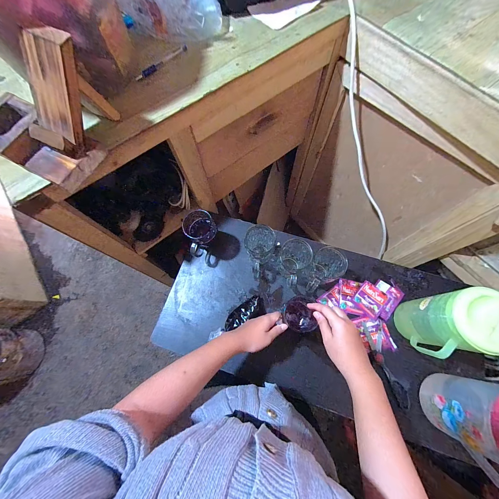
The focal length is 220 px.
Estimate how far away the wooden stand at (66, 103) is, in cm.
34.8
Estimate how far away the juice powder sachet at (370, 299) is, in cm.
57.3
